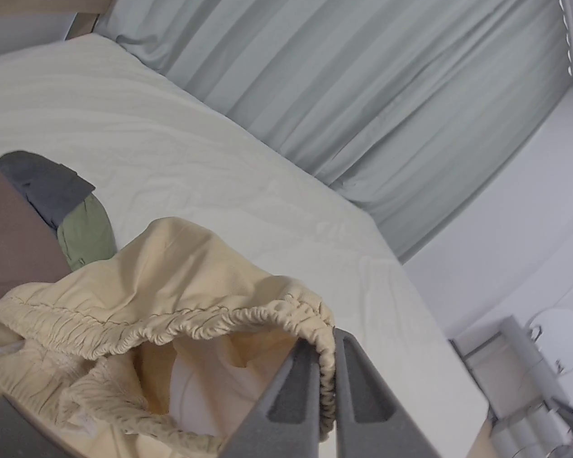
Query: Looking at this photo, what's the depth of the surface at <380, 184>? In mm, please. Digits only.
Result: 1494
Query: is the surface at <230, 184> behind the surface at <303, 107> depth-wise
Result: No.
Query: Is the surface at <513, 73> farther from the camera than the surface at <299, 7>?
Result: Yes.
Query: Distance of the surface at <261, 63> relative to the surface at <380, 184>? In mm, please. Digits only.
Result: 1056
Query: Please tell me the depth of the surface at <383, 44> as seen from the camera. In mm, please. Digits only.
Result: 901
